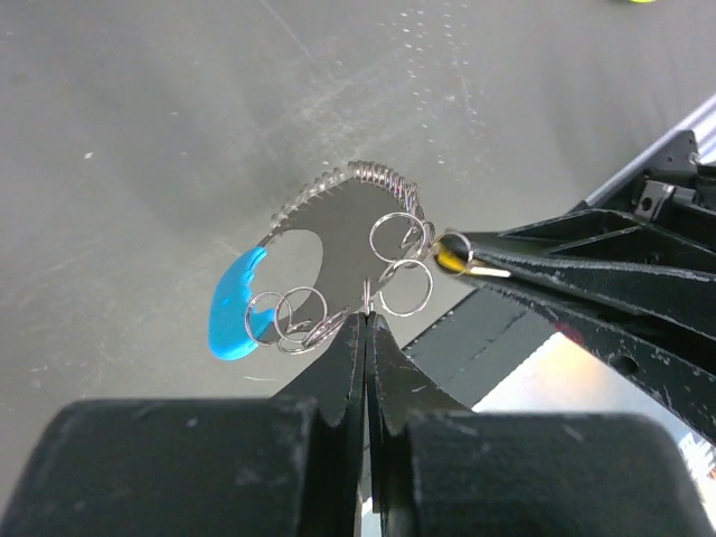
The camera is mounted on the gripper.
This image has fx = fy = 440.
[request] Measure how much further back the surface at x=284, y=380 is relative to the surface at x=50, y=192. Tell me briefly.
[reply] 10.1 cm behind.
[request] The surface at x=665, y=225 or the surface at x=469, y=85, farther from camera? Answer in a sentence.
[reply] The surface at x=469, y=85 is further.
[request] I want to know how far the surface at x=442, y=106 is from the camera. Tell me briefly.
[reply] 39.0 cm or so.
